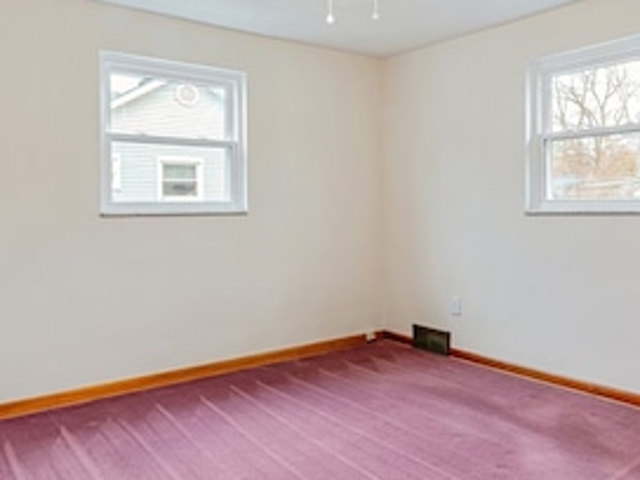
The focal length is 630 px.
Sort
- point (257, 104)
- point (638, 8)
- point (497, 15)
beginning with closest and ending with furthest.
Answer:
point (638, 8), point (497, 15), point (257, 104)

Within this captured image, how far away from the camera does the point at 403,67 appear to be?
4.70 m

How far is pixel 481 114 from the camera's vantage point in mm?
4092

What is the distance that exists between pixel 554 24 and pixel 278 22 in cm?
171

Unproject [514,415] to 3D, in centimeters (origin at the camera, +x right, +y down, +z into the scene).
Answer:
(102, 90, 321)

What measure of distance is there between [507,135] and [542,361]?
4.72 ft

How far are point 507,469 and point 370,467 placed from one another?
57 centimetres

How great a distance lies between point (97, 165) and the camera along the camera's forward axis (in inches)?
150

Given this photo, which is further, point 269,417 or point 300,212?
point 300,212

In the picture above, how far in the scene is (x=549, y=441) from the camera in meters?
2.86

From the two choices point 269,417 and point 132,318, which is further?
point 132,318

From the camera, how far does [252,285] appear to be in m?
4.41

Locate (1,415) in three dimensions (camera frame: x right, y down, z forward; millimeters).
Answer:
(-1594, 884, 3560)

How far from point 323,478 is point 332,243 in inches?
91.7

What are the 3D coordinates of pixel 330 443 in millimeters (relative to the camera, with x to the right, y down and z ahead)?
(72, 926, 2982)

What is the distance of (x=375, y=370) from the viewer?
415 centimetres

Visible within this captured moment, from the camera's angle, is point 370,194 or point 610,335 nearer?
point 610,335

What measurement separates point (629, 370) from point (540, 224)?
3.24ft

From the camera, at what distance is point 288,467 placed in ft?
9.07

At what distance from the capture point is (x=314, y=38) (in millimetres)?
4360

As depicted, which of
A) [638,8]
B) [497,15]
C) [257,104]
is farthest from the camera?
[257,104]

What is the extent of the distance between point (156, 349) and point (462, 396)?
186 centimetres

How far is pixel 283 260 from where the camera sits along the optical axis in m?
4.53
